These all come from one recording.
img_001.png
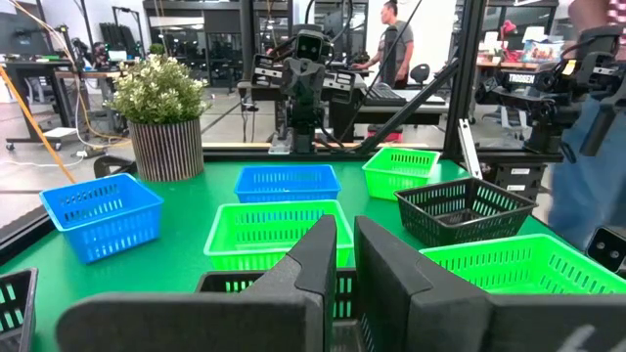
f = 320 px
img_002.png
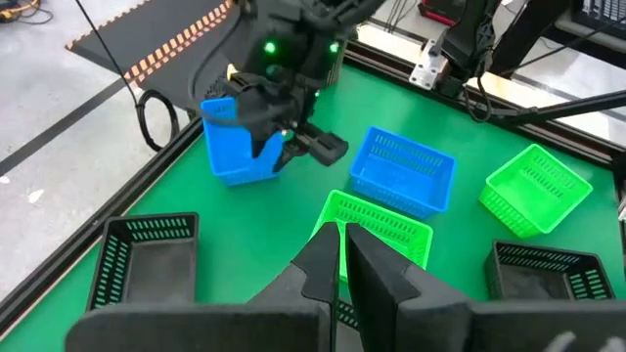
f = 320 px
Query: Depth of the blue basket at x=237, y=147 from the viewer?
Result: 518 mm
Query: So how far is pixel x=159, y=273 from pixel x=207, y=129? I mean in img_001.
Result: 4020 mm
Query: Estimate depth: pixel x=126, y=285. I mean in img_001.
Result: 342 mm
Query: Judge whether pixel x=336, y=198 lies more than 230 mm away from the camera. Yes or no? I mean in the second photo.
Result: Yes
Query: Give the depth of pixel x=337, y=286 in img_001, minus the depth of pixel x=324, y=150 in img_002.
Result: -92 mm
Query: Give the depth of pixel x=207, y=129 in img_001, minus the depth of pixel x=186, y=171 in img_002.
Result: 3608 mm
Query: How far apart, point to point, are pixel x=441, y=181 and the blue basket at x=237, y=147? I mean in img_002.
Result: 338 mm
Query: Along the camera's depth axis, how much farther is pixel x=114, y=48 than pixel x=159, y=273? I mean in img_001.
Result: 3861 mm
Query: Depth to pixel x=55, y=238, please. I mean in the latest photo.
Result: 1257 mm
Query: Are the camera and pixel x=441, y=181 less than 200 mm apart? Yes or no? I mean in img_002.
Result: No
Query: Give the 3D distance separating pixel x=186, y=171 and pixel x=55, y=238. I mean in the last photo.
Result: 1151 mm
